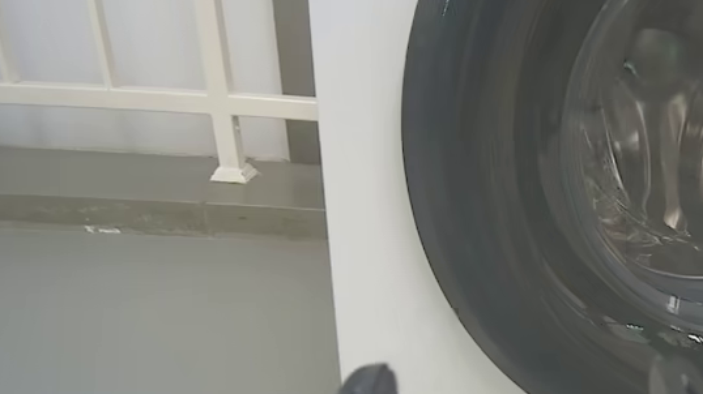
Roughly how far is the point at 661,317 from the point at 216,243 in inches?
38.79

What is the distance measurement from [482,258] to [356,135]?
0.350 ft

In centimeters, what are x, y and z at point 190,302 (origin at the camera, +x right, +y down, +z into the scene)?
(-24.2, 16.6, 110.3)

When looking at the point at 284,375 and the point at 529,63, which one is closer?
the point at 529,63

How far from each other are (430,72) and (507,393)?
0.812ft

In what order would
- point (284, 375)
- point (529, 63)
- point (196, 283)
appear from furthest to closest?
point (196, 283), point (284, 375), point (529, 63)

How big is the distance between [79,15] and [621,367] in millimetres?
1109

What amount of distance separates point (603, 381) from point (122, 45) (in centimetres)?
106.2

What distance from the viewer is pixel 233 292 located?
3.693 ft

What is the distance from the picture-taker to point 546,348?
1.373 feet

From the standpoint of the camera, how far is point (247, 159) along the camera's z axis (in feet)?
4.368

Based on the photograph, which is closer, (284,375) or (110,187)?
(284,375)

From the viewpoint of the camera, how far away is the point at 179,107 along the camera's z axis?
127.3 cm

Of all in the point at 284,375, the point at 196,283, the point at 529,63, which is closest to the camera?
the point at 529,63

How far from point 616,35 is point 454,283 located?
0.180m

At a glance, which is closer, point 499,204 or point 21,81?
point 499,204

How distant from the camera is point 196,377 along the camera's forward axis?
3.031 feet

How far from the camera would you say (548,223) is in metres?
0.407

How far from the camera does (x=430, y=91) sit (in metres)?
0.360

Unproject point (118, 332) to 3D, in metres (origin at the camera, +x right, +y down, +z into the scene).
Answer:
(-0.324, 0.197, 1.038)

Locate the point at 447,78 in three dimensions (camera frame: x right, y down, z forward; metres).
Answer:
(0.051, -0.064, 0.357)

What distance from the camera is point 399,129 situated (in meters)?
0.402

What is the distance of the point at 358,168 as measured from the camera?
41.8 centimetres
